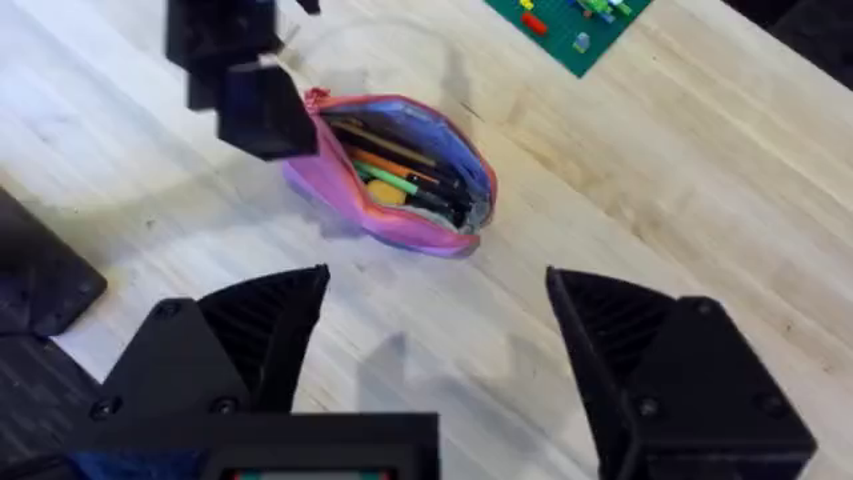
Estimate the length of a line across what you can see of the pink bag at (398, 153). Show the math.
True size ≈ 12.5 cm
Edges: (372, 233), (416, 101)
Size in pixels = √((416 - 372)² + (233 - 101)²) = 139 px
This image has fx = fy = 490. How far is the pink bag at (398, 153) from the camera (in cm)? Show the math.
Depth = focal length × true size / size in pixels = 490 × 12.5 / 139 = 44.1 cm
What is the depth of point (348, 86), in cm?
54.0
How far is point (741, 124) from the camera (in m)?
0.56
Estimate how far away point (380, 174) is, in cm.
47.8
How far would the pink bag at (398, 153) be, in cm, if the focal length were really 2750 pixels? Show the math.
Depth = focal length × true size / size in pixels = 2750 × 12.5 / 139 = 247.3 cm
